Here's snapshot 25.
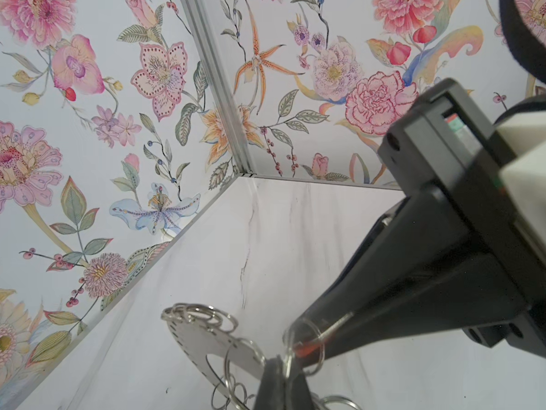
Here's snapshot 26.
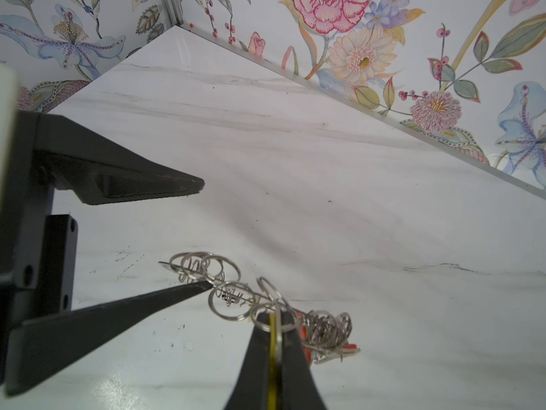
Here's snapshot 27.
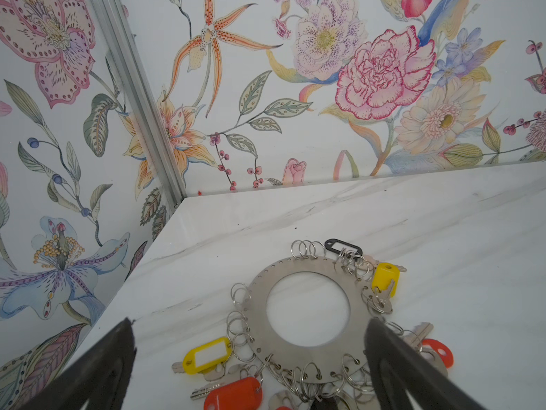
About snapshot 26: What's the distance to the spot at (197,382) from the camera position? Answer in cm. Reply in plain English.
By my estimate, the spot at (197,382) is 30.2 centimetres from the camera.
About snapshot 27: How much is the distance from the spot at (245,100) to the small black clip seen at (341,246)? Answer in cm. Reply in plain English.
The estimated distance from the small black clip seen at (341,246) to the spot at (245,100) is 31.2 centimetres.
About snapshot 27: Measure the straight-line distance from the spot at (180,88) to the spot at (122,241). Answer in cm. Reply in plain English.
The real-world distance between the spot at (180,88) and the spot at (122,241) is approximately 29.2 centimetres.
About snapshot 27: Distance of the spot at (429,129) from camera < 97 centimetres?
yes
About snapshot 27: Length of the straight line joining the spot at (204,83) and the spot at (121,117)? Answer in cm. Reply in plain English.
As the crow flies, the spot at (204,83) to the spot at (121,117) is 16.5 centimetres.
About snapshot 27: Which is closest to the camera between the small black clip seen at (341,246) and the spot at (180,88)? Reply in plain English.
For the small black clip seen at (341,246) versus the spot at (180,88), closer to the camera is the small black clip seen at (341,246).
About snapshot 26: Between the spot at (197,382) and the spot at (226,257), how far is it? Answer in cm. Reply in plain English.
From the spot at (226,257) to the spot at (197,382) it is 14.9 centimetres.
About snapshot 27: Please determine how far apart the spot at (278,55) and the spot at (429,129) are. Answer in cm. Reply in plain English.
The distance of the spot at (278,55) from the spot at (429,129) is about 31.0 centimetres.
